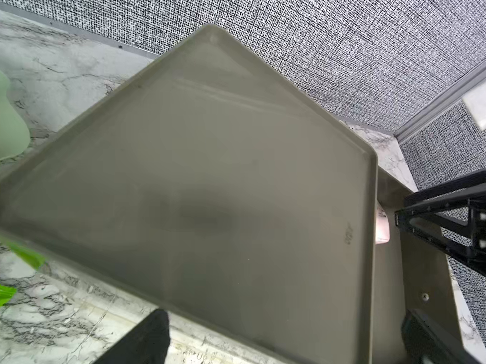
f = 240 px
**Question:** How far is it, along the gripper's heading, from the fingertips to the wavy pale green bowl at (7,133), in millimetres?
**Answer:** approximately 166 mm

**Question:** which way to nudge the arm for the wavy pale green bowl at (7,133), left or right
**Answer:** left

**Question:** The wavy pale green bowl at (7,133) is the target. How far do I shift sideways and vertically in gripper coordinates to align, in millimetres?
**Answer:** left 264 mm and up 23 mm

